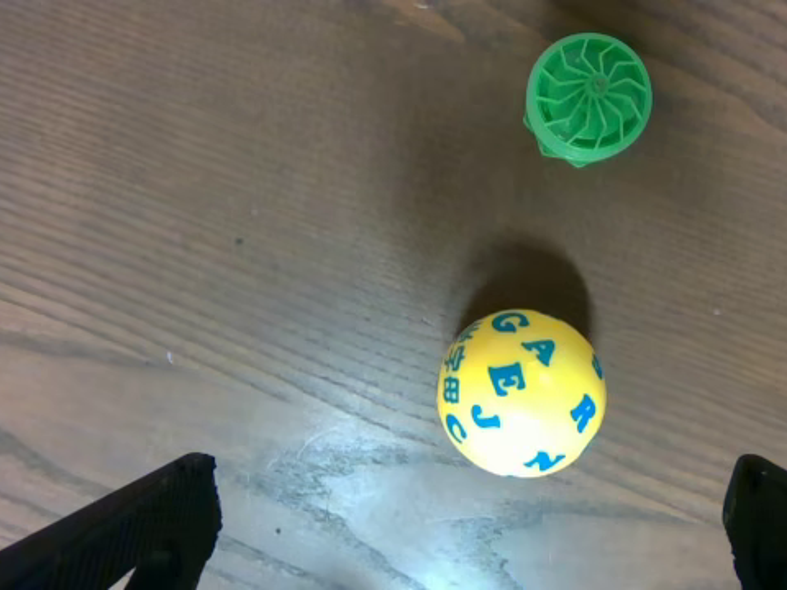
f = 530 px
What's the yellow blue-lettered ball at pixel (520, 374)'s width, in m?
0.062 m
